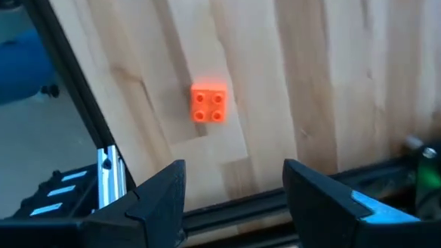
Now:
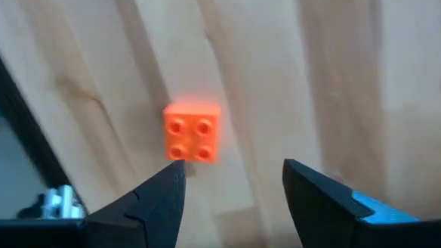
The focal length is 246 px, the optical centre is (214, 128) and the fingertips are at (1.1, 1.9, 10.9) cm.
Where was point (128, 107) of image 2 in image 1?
[163, 86]
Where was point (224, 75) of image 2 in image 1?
[230, 63]
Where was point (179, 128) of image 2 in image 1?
[202, 98]
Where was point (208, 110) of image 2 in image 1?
[220, 87]
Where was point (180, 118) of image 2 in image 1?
[201, 92]
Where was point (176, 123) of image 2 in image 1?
[200, 95]
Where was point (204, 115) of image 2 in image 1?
[217, 90]
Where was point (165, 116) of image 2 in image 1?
[191, 91]
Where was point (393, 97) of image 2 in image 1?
[339, 78]
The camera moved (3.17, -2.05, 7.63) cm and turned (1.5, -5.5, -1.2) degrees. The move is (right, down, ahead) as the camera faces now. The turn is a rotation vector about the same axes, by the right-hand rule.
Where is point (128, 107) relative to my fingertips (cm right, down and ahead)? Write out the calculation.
Same point in image 1: (163, 86)
Lens distortion: small
Corrected for the turn = (163, 86) rotated by (-1.5, 5.5, 1.2) degrees = (188, 92)
Parallax in x = 188 - 128 = 60 px
Pixels from centre = 188 - 214 = -26 px
Depth = (focal length × move right - pixels from centre × move ahead) / parallax = (246 × 3.17 - (-26) × 7.63) / 60 = (779.82 - (-198.38)) / 60 = 978.2 / 60 = 16.3 cm
Right of the camera = (x - centre x) × depth / focal length = (128 - 214) × 16.3 / 246 = -5.7 cm
Down from the camera = (y - centre y) × depth / focal length = (107 - 128) × 16.3 / 246 = -1.4 cm
From the fingertips = (right, down, depth) - fingertips = (-5.7, -1.4, 16.3) - (1.1, 1.9, 10.9) = (-6.8, -3.3, 5.4) cm
Between the fingers? no
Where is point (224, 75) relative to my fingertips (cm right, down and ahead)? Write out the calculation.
Same point in image 1: (230, 63)
Lens distortion: small
Corrected for the turn = (230, 63) rotated by (-1.5, 5.5, 1.2) degrees = (255, 70)
Parallax in x = 255 - 224 = 31 px
Pixels from centre = 255 - 214 = 41 px
Depth = (focal length × move right - pixels from centre × move ahead) / parallax = (246 × 3.17 - 41 × 7.63) / 31 = (779.82 - 312.83) / 31 = 466.99 / 31 = 15.1 cm
Right of the camera = (x - centre x) × depth / focal length = (224 - 214) × 15.1 / 246 = 0.6 cm
Down from the camera = (y - centre y) × depth / focal length = (75 - 128) × 15.1 / 246 = -3.3 cm
From the fingertips = (right, down, depth) - fingertips = (0.6, -3.3, 15.1) - (1.1, 1.9, 10.9) = (-0.5, -5.2, 4.2) cm
Between the fingers? no
